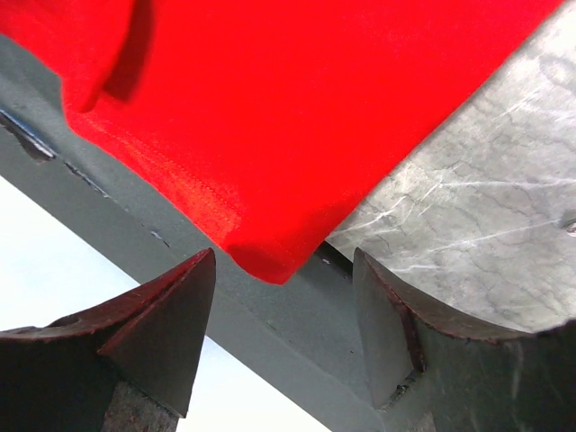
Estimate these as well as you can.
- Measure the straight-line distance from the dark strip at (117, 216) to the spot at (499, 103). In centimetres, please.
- roughly 18.6 centimetres
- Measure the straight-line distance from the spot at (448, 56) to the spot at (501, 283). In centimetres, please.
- roughly 8.5 centimetres
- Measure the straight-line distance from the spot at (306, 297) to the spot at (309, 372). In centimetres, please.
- roughly 6.1 centimetres
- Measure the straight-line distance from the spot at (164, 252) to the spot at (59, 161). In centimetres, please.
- roughly 7.3 centimetres
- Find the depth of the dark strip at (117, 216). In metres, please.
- The depth is 0.195 metres.
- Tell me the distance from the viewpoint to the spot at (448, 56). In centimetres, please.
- Maybe 9.9 centimetres.
